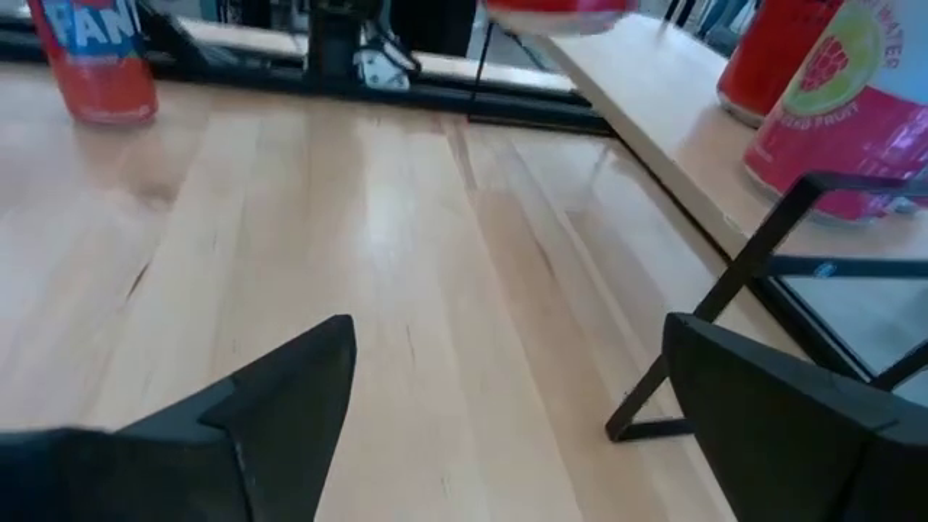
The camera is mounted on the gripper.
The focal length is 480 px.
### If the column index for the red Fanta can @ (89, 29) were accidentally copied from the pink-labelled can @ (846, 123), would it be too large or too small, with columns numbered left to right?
too large

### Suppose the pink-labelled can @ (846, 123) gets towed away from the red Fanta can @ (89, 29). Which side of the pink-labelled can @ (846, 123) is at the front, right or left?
right

